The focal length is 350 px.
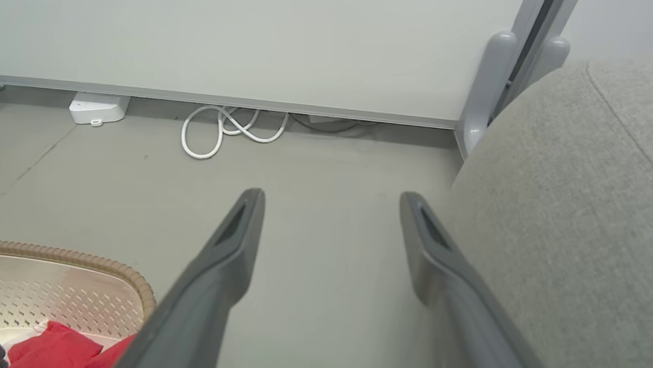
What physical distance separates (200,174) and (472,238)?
47.0cm

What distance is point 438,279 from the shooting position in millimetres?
76

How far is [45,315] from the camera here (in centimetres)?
36.2

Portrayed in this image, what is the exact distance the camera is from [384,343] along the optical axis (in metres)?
0.417

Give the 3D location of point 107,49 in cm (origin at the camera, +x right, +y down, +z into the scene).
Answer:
(-36.9, -22.6, 57.7)

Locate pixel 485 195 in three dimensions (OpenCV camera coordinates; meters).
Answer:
(0.121, 0.009, 0.259)

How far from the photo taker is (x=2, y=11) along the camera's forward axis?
546mm

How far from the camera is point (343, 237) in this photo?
20.49 inches

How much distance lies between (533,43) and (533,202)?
41.0 cm

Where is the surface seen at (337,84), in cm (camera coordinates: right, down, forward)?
(1.8, -16.7, 57.9)

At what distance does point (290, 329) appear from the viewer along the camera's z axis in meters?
0.424

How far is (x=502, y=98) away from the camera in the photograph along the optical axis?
568 mm

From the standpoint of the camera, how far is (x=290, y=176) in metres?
0.603

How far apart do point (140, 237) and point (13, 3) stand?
1.424 feet

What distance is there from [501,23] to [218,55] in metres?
0.435

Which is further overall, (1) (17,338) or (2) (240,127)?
(2) (240,127)

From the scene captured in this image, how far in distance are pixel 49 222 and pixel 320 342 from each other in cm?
43.9

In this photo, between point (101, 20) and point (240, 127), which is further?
point (240, 127)

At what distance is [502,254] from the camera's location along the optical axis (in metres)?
0.217

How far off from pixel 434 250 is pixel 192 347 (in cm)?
5.5

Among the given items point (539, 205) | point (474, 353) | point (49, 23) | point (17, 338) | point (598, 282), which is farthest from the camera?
point (49, 23)

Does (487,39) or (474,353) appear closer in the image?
(474,353)

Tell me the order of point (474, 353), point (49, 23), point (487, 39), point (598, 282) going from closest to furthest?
1. point (474, 353)
2. point (598, 282)
3. point (487, 39)
4. point (49, 23)
